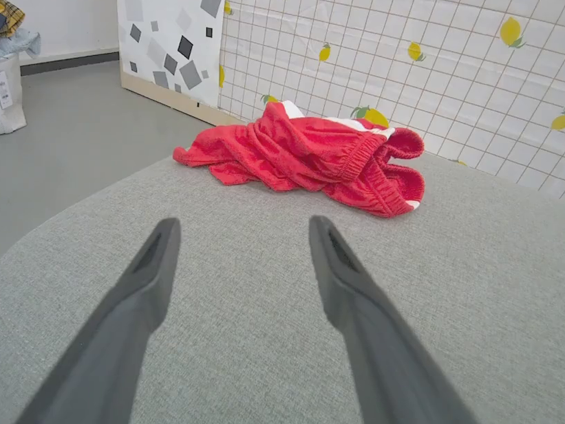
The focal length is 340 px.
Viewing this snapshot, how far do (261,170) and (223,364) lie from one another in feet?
0.641

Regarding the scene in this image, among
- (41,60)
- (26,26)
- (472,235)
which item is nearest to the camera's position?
(472,235)

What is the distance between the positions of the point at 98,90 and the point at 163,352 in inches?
63.25

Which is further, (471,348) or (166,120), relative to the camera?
(166,120)

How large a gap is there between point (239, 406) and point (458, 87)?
0.941m

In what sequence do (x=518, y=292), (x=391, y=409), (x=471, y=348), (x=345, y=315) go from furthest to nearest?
1. (x=518, y=292)
2. (x=471, y=348)
3. (x=345, y=315)
4. (x=391, y=409)

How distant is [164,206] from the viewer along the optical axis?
0.993 feet

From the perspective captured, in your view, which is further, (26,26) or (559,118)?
(26,26)

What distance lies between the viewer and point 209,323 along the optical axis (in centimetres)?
21.5

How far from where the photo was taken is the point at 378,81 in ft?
3.173

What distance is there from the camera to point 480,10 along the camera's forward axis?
0.803 metres

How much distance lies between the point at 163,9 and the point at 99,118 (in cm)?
48.2

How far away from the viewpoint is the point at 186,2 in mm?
1104

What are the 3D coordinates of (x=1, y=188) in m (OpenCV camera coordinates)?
(-0.796, -0.065, 0.838)

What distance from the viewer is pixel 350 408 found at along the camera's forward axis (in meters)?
0.194

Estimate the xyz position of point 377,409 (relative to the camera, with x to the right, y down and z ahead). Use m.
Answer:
(0.019, 0.039, 0.070)

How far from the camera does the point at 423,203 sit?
1.211ft

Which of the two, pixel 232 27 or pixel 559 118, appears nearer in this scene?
pixel 559 118

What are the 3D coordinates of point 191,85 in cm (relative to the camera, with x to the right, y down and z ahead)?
(-35.4, -49.7, 126.6)

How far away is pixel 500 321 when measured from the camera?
260 millimetres

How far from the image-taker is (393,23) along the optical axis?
2.906 ft

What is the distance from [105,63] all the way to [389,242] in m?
1.987

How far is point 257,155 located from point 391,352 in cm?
28.8
